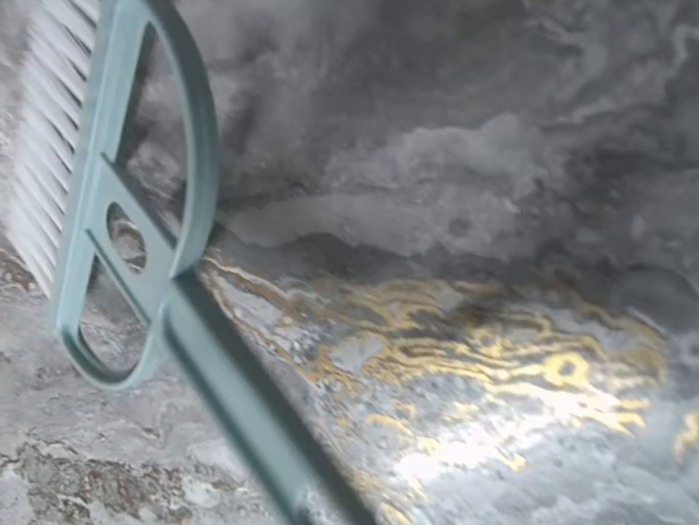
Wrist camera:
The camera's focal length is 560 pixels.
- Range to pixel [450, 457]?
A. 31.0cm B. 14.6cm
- B. 14.6cm
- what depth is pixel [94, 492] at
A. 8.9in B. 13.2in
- A. 8.9in
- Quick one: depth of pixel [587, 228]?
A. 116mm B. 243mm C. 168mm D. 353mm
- A. 116mm
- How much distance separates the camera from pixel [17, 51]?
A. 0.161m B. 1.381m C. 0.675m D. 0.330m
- A. 0.161m
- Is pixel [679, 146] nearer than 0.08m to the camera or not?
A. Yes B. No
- B. No
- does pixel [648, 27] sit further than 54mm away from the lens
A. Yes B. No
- A. Yes
